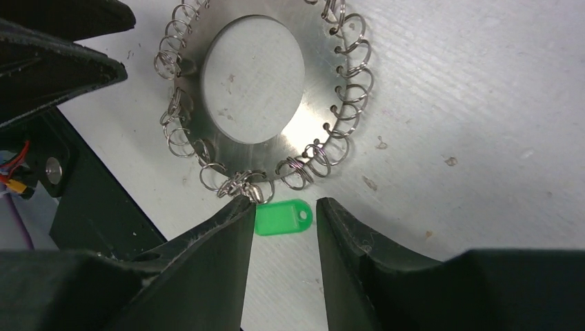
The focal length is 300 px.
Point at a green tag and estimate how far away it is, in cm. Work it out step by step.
Pixel: (283, 217)
Opposite edges: (281, 202), (284, 233)
Apparent size = √((284 − 281)² + (233 − 202)²) = 31 px
Real size ≈ 2.1 cm
Distance from the camera = focal length × real size / apparent size = 300 × 2.1 / 31 = 20.3 cm
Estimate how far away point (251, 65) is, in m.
0.21
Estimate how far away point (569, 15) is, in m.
0.13
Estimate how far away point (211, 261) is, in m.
0.07
